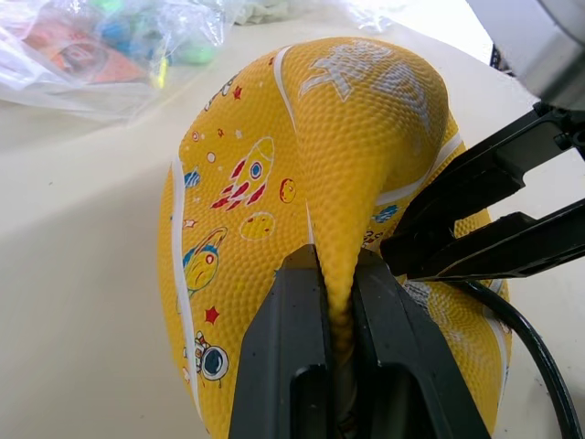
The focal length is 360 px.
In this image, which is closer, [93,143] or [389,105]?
[389,105]

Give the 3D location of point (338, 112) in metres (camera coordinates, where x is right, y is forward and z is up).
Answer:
(0.011, 0.084, 0.026)

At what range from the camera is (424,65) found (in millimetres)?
110

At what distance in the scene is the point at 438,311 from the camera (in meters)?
0.136

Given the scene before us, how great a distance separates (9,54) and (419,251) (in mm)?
360

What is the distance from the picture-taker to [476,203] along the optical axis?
136mm

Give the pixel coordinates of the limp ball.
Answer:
[301,182]

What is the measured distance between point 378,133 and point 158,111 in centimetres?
28.7

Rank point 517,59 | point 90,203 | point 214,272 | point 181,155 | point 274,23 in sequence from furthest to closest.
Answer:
point 274,23 → point 90,203 → point 181,155 → point 214,272 → point 517,59

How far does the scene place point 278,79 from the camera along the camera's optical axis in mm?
121

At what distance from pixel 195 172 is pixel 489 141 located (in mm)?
115

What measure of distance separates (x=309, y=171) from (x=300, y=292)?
31 millimetres

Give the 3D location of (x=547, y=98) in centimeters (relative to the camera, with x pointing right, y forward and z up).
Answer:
(4.8, 6.7, 2.4)

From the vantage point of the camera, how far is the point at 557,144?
4.58 inches

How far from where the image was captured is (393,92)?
9.1 cm

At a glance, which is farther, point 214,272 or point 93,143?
point 93,143

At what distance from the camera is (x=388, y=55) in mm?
103

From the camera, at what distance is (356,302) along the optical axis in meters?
0.068
